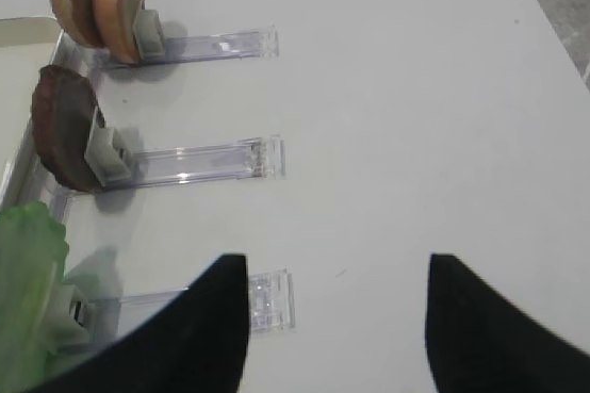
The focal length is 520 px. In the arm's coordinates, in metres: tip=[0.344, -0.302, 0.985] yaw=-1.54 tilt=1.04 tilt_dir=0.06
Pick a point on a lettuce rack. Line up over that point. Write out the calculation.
Lettuce rack: at (267, 299)
Where the gripper would land: below the image
Offset right in the image ≈ -0.056 m
Offset up in the image ≈ 0.095 m
Image right, in the arm's axes = (cos(yaw), sin(yaw)) = (cos(-1.54), sin(-1.54)) = (0.031, -1.000)
Image up, in the arm's axes = (-sin(yaw), cos(yaw)) = (1.000, 0.031)
Move = offset right * image right + offset up * image up = -0.056 * (0.031, -1.000) + 0.095 * (1.000, 0.031) = (0.093, 0.059) m
Goal = tip + move = (0.344, -0.302) + (0.093, 0.059) = (0.437, -0.243) m
Distance to move = sqrt(0.093^2 + 0.059^2) = 0.110 m
Lined up before the move (within 0.02 m)? 0.110 >= 0.02, so no
